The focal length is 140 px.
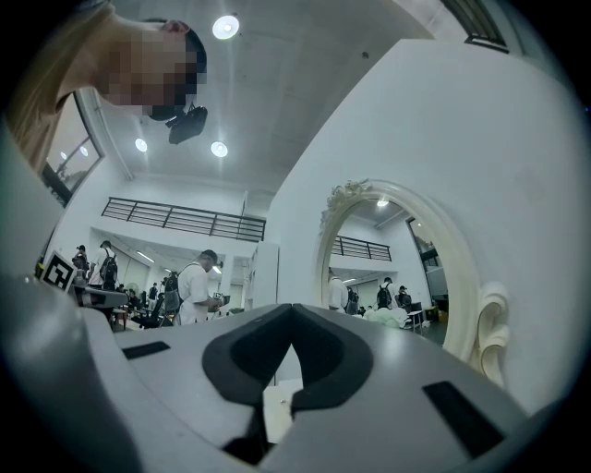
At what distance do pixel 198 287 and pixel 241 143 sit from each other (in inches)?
182.81

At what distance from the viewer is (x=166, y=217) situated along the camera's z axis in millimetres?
3350

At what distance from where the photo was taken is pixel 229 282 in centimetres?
324.2

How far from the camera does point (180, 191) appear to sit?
408.3cm

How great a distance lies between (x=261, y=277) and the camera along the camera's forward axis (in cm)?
144.4

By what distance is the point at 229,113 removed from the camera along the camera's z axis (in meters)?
3.168

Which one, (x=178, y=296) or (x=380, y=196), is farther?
(x=178, y=296)

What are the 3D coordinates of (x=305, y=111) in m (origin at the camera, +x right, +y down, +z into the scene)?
(0.328, -3.657, 3.333)

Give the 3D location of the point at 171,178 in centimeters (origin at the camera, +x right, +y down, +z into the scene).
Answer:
(-471.4, -215.5, 412.2)

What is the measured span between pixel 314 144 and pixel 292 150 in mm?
3927

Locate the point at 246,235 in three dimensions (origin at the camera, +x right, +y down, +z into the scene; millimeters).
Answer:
(-1431, 9, 4034)

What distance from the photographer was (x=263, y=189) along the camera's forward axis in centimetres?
538.0

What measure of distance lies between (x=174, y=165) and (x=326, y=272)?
21.158 feet

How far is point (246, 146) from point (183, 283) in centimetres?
459.4

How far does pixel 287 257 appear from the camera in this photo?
130.8cm

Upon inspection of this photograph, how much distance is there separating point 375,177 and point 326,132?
2.523ft

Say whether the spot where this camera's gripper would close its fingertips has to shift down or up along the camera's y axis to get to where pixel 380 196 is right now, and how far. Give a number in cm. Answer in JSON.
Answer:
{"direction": "up", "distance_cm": 15.3}

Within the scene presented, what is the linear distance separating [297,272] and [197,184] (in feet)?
18.068

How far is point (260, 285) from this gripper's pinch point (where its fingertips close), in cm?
142.5

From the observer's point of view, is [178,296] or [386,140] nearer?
[386,140]

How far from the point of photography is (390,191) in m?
0.290

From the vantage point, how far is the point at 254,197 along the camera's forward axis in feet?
17.519

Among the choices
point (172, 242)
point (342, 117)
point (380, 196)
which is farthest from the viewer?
point (172, 242)

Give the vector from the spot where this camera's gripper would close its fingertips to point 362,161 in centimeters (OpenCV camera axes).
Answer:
(27.3, -34.0, 37.0)

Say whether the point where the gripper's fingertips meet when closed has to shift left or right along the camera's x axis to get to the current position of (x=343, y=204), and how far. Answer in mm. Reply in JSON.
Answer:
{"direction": "right", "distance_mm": 185}

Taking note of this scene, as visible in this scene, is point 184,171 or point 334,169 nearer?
point 334,169

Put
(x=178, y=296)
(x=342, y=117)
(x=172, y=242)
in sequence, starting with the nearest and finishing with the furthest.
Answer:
(x=342, y=117), (x=178, y=296), (x=172, y=242)
